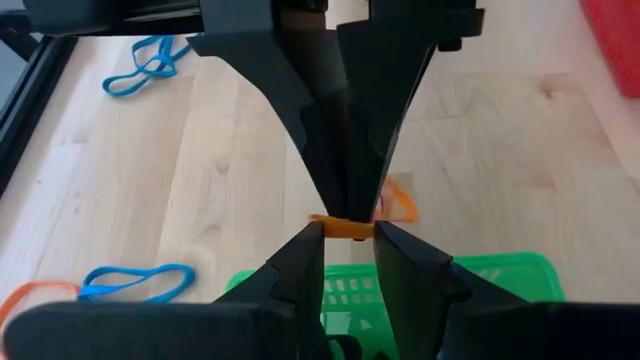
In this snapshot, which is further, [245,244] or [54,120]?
[54,120]

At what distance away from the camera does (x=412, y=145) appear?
0.806 ft

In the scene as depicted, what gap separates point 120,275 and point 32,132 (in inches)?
7.63

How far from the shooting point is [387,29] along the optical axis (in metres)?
0.067

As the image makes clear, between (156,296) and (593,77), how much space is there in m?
0.363

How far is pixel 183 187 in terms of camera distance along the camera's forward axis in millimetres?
257

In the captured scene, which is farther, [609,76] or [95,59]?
[95,59]

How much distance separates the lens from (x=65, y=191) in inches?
10.66

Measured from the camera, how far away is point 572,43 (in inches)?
10.56

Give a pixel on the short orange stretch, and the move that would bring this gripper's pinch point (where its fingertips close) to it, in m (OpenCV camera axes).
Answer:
[344, 229], offset (-0.003, -0.003, 0.001)

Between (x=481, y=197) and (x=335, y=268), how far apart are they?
4.90 inches

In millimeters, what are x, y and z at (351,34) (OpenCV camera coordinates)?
(6, -33, 71)

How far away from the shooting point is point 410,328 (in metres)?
0.080

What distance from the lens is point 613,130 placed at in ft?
0.749

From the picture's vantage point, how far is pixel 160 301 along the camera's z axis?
0.211 m

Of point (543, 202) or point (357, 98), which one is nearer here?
point (357, 98)

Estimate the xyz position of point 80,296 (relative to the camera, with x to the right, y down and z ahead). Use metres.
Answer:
(-0.159, 0.075, 0.211)

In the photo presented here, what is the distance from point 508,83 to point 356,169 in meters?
0.225
